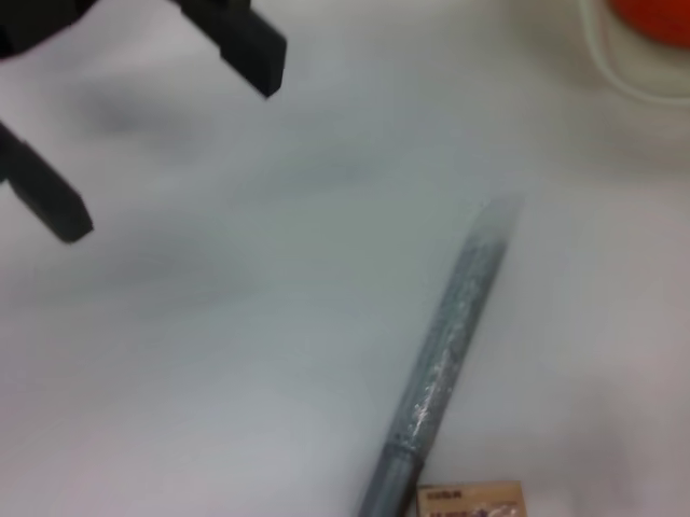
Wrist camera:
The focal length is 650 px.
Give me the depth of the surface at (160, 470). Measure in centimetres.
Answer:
The camera is 21.0 cm from the surface at (160, 470).
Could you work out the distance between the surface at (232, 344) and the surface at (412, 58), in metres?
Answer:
Somewhere around 0.135 m.
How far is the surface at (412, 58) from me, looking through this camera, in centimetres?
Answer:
Looks like 26.6 cm.
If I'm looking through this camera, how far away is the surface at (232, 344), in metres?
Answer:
0.224 m.
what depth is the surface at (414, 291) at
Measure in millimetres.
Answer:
It's about 231 mm away.
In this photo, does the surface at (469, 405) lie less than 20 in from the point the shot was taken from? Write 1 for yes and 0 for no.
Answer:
1
